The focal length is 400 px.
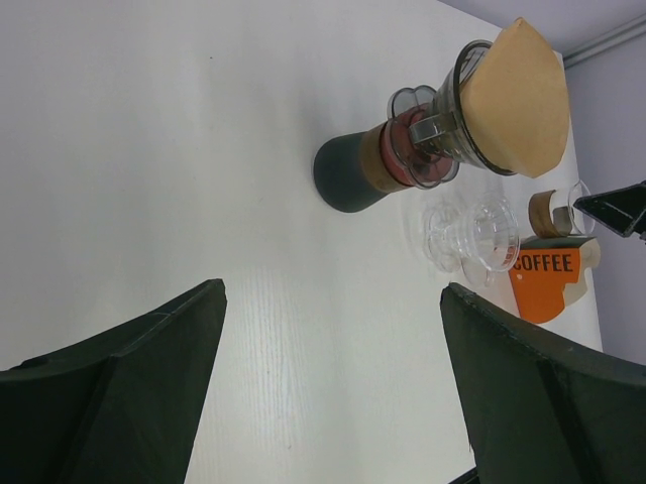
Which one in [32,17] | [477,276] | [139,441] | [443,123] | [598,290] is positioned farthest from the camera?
[598,290]

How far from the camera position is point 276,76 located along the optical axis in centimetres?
43.7

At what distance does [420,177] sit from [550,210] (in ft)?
0.97

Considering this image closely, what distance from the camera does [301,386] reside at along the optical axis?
1.361ft

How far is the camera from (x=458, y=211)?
59.2 cm

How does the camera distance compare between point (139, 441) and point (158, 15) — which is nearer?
point (139, 441)

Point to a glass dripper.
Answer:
(454, 111)

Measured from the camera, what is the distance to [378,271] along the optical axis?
19.27 inches

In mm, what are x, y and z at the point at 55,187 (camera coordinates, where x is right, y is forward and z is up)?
(-218, 311, 44)

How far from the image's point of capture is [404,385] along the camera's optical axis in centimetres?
49.5

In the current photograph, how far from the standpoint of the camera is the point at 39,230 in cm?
30.3

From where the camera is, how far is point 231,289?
38.3 centimetres

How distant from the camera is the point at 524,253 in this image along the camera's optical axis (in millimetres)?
610

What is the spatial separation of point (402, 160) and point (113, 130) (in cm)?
25.1

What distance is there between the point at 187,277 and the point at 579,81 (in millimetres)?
937

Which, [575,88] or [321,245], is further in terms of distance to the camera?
[575,88]

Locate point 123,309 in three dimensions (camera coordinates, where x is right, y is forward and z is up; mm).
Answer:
(-172, 329, -56)

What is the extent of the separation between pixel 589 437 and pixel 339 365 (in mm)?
397
